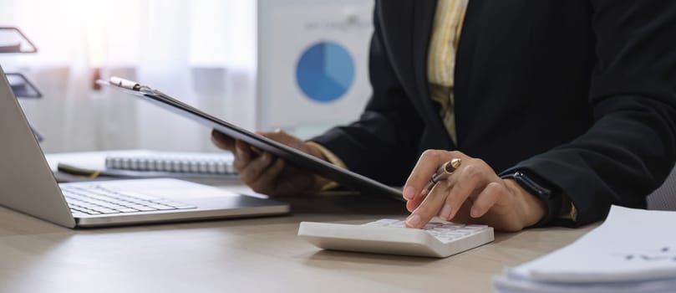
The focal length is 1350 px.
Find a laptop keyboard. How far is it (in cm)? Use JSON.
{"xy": [114, 202], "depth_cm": 133.7}
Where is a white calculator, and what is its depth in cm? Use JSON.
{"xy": [397, 237], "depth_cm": 108.1}
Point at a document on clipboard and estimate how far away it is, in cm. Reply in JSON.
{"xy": [256, 140], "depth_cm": 130.2}
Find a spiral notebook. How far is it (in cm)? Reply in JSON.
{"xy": [174, 162], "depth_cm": 168.8}
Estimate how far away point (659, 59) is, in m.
1.364
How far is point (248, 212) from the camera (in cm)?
132.4
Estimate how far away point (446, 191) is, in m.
1.199
